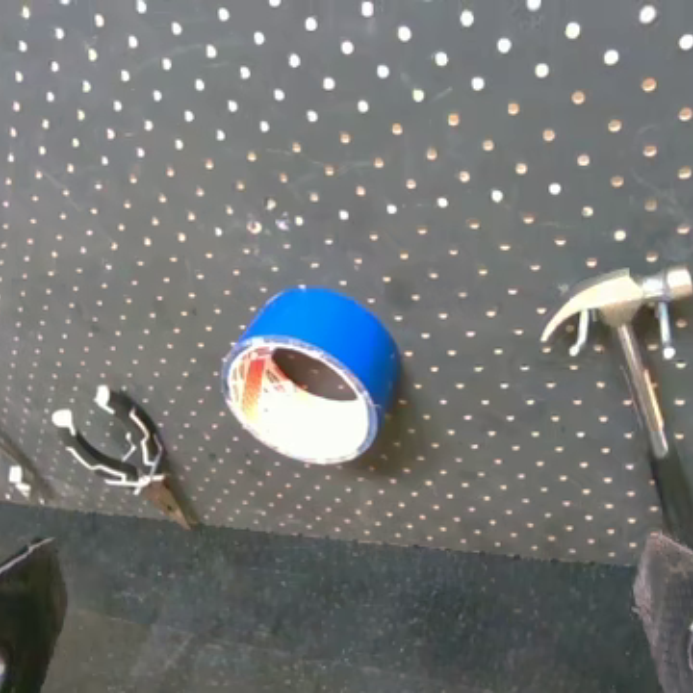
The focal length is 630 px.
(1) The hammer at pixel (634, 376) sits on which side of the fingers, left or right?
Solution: right
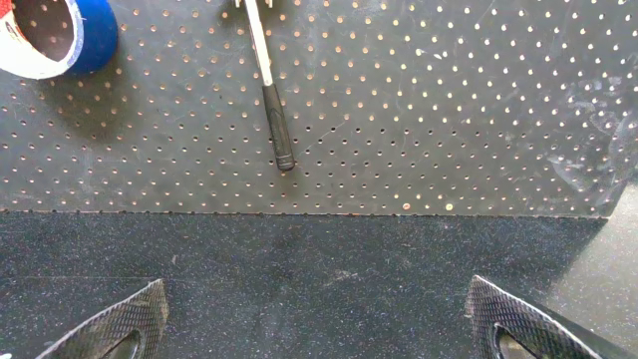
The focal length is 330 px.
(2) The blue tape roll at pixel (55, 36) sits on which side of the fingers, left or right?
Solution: left
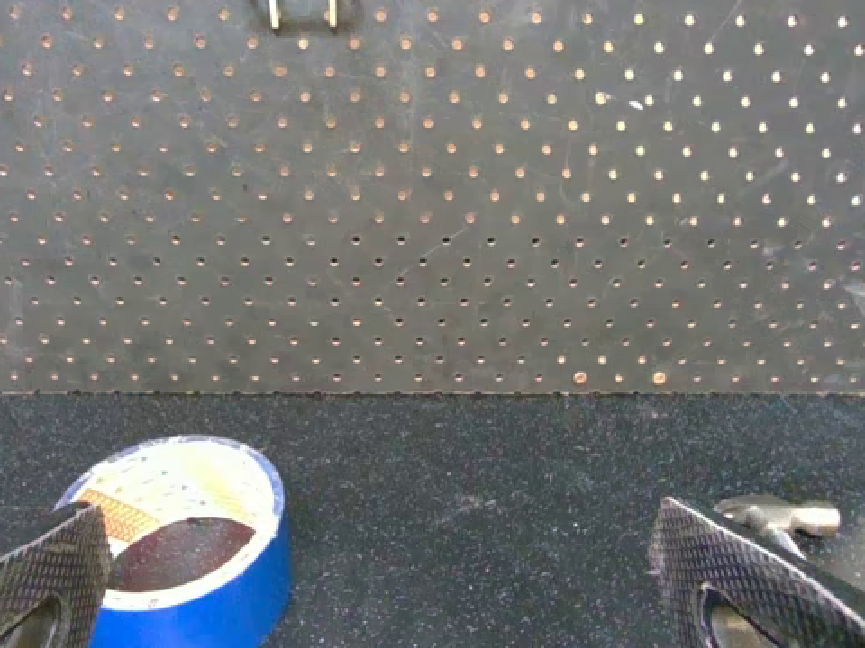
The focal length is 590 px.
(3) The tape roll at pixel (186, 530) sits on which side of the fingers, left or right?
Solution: left
